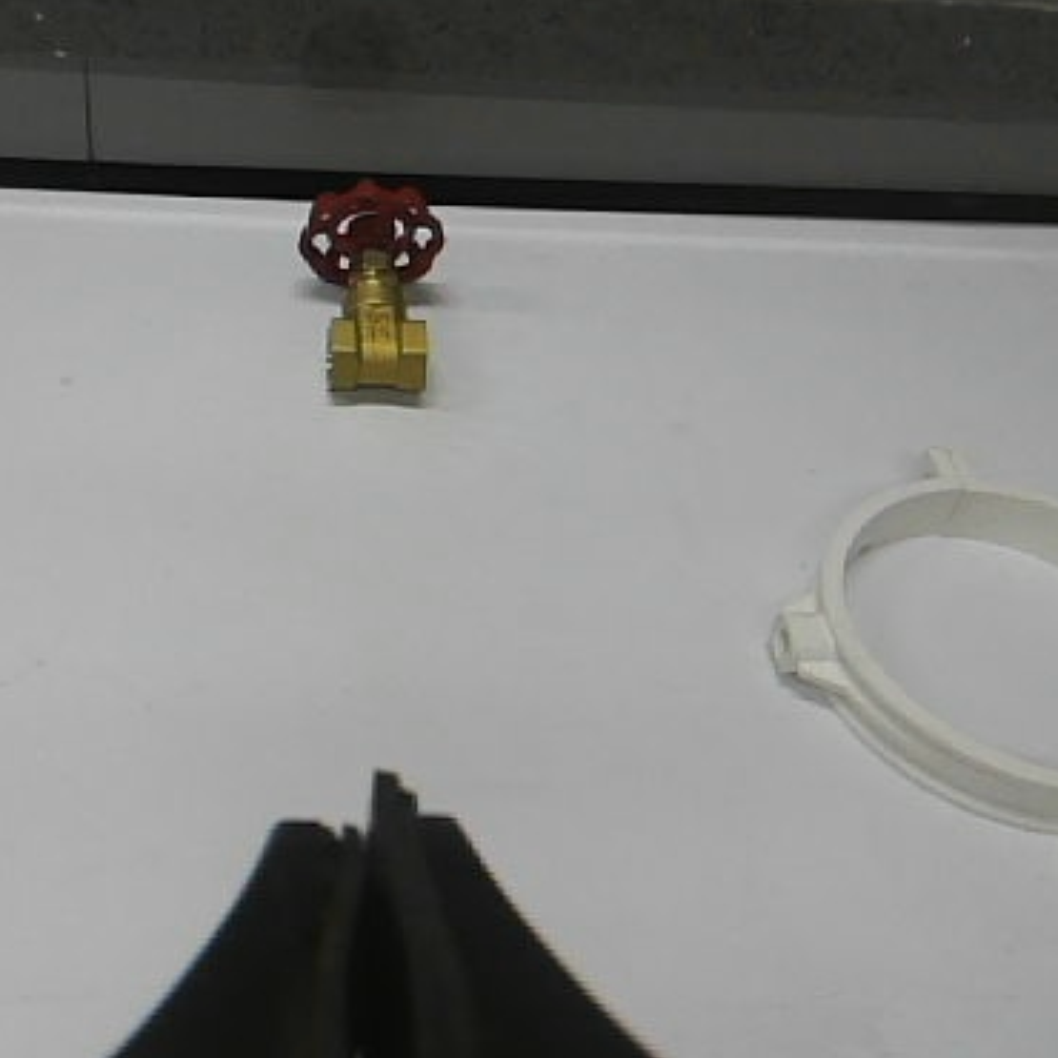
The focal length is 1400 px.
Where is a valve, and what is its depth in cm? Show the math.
Pixel: (373, 238)
Endpoints: (370, 181), (370, 384)
Apparent size = 384 - 181 = 203 px
True size ≈ 7.2 cm
Distance from the camera = focal length · true size / apparent size = 1400 · 7.2 / 203 = 49.7 cm
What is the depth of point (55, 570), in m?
0.427
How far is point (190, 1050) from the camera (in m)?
0.083
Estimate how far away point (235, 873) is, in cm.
36.1
